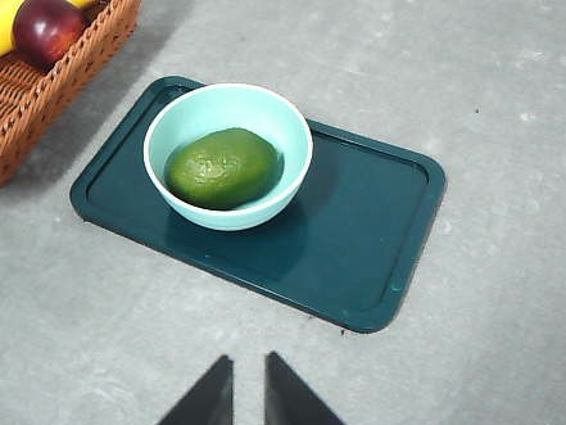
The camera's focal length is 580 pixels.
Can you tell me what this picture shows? A green fruit sits in a light bowl on a dark tray, with a wicker basket of fruit in the corner and gripper fingers at the bottom edge.
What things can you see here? Bowl, green fruit, tray, basket with fruit, gripper fingers
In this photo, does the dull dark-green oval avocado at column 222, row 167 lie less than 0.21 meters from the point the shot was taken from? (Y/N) N.
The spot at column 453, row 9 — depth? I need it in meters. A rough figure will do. Maybe 0.60 meters.
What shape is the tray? Rectangle with rounded corners
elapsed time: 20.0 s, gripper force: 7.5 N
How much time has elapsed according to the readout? The elapsed time is 20.0 s.
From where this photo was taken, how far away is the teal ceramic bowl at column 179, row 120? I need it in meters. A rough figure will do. Looks like 0.44 meters.
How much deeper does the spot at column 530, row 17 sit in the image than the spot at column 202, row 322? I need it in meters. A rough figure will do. The spot at column 530, row 17 sits 0.19 meters further back.
